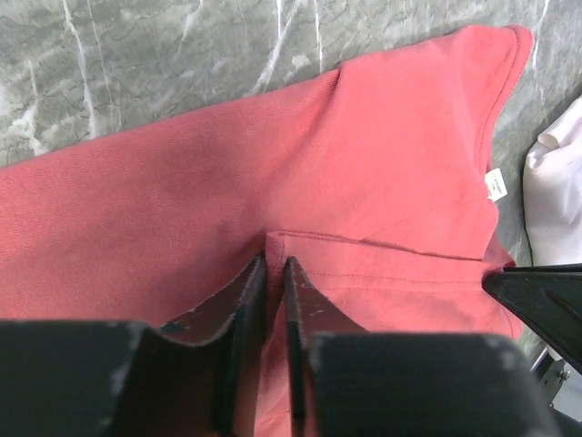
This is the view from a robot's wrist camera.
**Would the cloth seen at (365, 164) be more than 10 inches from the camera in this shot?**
No

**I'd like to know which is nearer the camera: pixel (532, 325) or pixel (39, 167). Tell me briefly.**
It's pixel (39, 167).

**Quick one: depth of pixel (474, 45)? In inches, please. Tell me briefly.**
The depth is 7.9 inches.

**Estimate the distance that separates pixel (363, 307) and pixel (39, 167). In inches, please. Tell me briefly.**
roughly 6.0 inches

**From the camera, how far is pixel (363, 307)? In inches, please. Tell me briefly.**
I'd estimate 7.3 inches.

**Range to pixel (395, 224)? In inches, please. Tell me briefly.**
The camera is 7.5 inches from pixel (395, 224).

